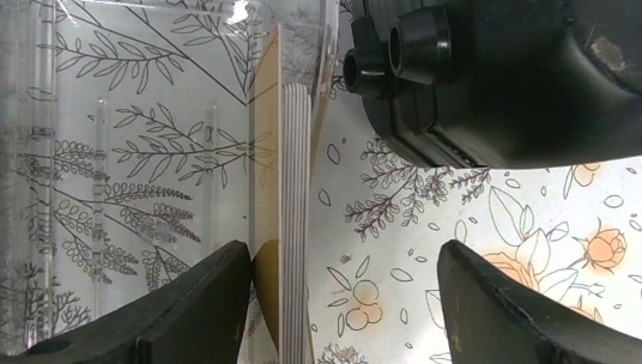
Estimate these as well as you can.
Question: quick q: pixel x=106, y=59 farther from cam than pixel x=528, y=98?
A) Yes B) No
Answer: A

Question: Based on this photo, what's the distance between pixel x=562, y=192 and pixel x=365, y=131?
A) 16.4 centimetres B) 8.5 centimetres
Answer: B

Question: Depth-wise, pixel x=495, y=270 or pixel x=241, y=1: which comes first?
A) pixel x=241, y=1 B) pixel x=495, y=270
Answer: B

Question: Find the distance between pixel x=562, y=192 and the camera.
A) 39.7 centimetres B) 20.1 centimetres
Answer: B

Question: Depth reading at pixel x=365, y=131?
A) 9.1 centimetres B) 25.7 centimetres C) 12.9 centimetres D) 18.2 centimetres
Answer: D

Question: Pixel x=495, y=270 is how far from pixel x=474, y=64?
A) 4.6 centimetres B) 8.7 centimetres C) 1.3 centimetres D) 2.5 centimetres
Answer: A

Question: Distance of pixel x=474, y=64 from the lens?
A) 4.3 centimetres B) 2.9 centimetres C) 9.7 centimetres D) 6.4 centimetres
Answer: C

